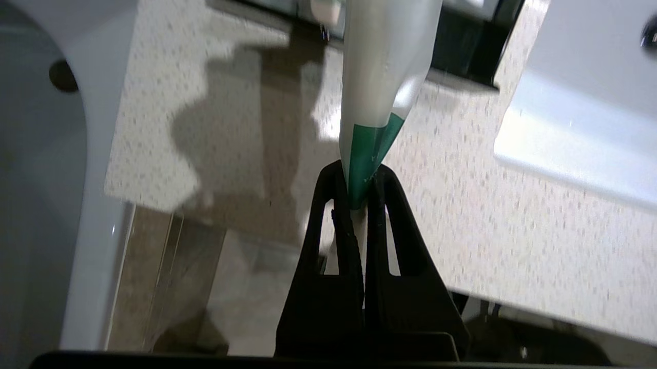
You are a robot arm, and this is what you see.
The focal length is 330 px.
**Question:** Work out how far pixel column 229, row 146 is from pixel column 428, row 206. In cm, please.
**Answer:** About 18 cm.

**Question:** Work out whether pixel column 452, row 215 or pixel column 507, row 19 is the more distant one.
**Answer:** Pixel column 452, row 215.

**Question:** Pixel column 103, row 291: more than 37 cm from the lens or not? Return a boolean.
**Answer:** True

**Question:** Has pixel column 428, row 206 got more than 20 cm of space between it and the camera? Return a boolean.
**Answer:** True

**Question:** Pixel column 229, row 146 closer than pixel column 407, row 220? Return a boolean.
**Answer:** False

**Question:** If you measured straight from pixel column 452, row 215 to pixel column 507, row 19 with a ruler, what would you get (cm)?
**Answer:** About 16 cm.

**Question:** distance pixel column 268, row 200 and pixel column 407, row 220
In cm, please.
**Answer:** About 21 cm.

